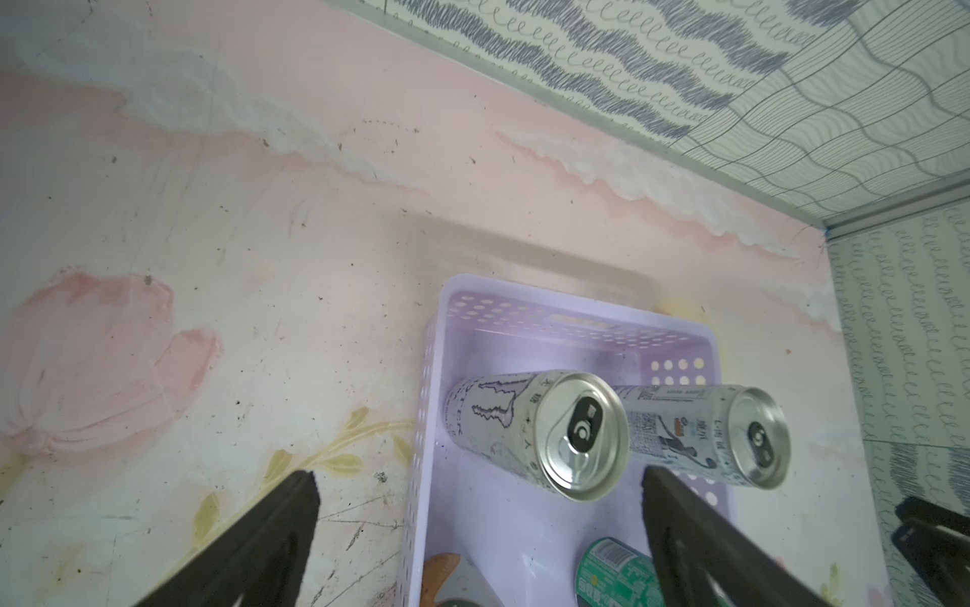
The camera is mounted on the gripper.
sideways move to the green can	right by 10.5 cm
the green can depth from viewpoint	25.6 cm
the basket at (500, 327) distance along gripper axis	20.1 cm
side shift to align with the basket	right by 2.0 cm
